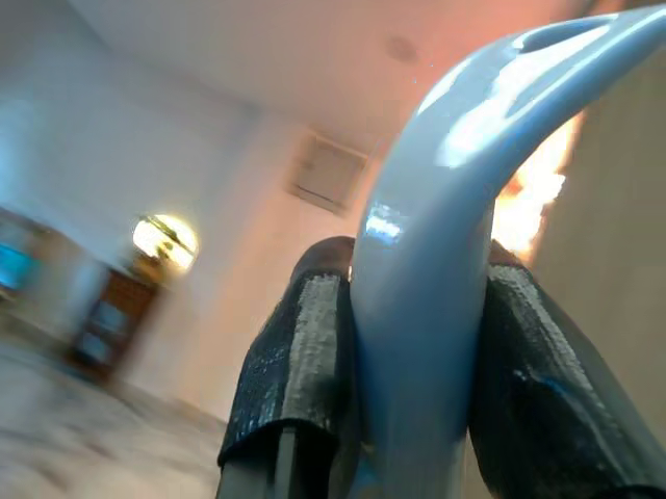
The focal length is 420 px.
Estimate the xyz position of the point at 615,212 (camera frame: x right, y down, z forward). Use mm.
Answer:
(575, -60, 854)

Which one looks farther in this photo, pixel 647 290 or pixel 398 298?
pixel 647 290

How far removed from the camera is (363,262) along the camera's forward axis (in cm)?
6.4

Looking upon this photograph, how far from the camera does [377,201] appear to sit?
0.209 ft

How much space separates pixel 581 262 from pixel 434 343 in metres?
0.915

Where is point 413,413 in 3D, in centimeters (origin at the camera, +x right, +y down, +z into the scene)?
(1.3, 2.8, 6.8)

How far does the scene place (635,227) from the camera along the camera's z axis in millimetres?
846

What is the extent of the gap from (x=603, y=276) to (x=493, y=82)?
92.9cm

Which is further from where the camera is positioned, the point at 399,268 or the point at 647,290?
the point at 647,290

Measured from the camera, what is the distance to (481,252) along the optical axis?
0.060m

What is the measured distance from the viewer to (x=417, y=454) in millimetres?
72

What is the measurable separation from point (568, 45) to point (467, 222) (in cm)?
3.2

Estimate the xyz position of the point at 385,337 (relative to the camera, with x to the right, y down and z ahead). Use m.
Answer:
(0.008, 0.014, 0.063)

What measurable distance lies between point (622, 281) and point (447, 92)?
95.2 cm

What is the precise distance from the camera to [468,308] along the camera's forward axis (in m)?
0.062

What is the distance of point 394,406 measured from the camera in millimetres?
67

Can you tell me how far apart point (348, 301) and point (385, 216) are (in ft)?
0.051

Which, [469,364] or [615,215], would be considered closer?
[469,364]

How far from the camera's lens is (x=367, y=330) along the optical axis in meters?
0.064

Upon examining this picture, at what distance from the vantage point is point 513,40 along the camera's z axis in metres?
0.069
